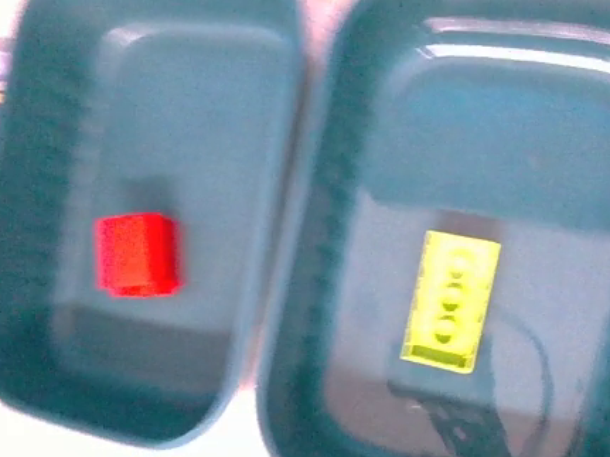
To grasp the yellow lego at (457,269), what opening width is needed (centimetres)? 3.4
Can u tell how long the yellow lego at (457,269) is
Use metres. 0.065
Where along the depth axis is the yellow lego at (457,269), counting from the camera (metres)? 0.272
